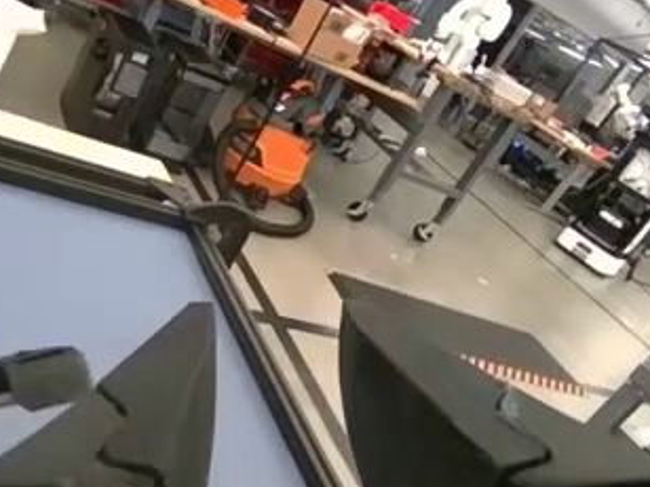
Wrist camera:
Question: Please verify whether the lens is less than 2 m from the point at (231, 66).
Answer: no

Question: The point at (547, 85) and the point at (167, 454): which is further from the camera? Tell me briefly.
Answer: the point at (547, 85)

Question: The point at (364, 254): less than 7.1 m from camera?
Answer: yes

